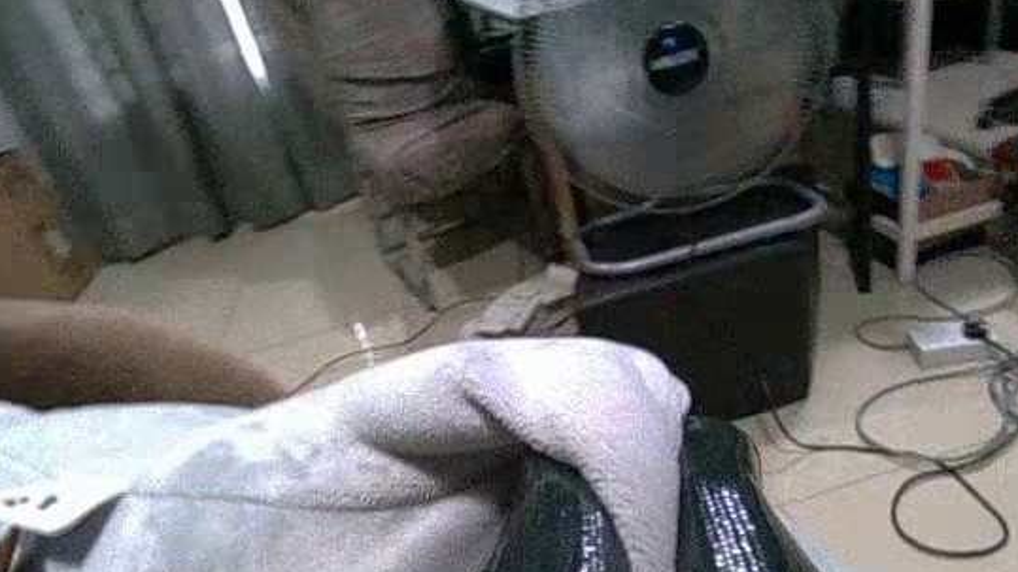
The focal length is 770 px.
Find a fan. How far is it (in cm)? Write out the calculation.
Location: (675, 61)
Endpoints: (516, 70), (828, 70)
Span in pixels = 828 - 516 = 312 px
Physical span ≈ 43.7 cm
Depth = focal length * physical span / span in pixels = 770 * 43.7 / 312 = 107.8 cm
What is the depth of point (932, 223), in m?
1.459
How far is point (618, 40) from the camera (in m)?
1.048
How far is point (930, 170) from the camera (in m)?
1.503
